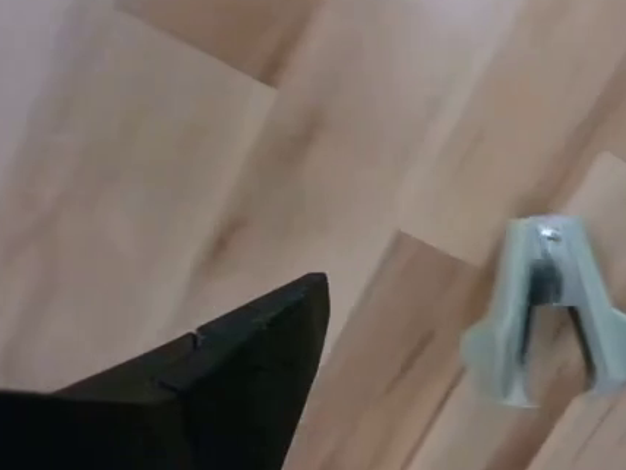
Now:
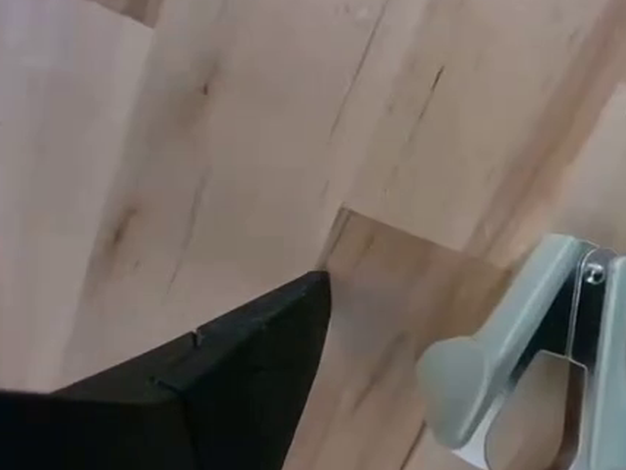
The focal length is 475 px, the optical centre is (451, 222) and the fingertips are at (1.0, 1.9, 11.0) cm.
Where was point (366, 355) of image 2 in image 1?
[401, 352]
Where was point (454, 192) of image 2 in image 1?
[480, 222]
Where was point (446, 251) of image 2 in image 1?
[470, 267]
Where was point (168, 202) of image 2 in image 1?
[266, 221]
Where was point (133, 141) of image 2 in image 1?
[247, 172]
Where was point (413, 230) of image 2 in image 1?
[449, 250]
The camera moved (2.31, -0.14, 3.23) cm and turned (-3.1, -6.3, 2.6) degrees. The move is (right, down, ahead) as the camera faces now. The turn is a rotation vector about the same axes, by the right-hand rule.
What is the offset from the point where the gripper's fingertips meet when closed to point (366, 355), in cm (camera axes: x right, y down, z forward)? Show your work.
In image 1: (401, 352)
Lens distortion: small
Corrected for the turn = (401, 352) rotated by (3.1, 6.3, -2.6) degrees = (459, 325)
Parallax in x = 459 − 366 = 93 px
Pixels from centre = 459 − 451 = 8 px
Depth = (focal length × move right − pixels from centre × move ahead) ÷ parallax = (475 × 2.31 − 8 × 3.23) ÷ 93 = (1097.25 − 25.84) ÷ 93 = 1071.41 ÷ 93 = 11.5 cm
Right of the camera = (x − centre x) × depth ÷ focal length = (366 − 451) × 11.5 ÷ 475 = -2.1 cm
Down from the camera = (y − centre y) × depth ÷ focal length = (355 − 222) × 11.5 ÷ 475 = 3.2 cm
Offset = (right, down, depth) − fingertips = (-2.1, 3.2, 11.5) − (1.0, 1.9, 11.0) = (-3.1, 1.3, 0.5) cm
Between the fingers? maybe
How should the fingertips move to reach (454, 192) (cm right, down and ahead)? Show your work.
In image 1: (480, 222)
Lens distortion: small
Corrected for the turn = (480, 222) rotated by (3.1, 6.3, -2.6) degrees = (532, 194)
Parallax in x = 532 − 454 = 78 px
Pixels from centre = 532 − 451 = 81 px
Depth = (focal length × move right − pixels from centre × move ahead) ÷ parallax = (475 × 2.31 − 81 × 3.23) ÷ 78 = (1097.25 − 261.63) ÷ 78 = 835.62 ÷ 78 = 10.7 cm
Right of the camera = (x − centre x) × depth ÷ focal length = (454 − 451) × 10.7 ÷ 475 = 0.1 cm
Down from the camera = (y − centre y) × depth ÷ focal length = (192 − 222) × 10.7 ÷ 475 = -0.7 cm
Offset = (right, down, depth) − fingertips = (0.1, -0.7, 10.7) − (1.0, 1.9, 11.0) = (-0.9, -2.6, -0.3) cm
Between the fingers? no
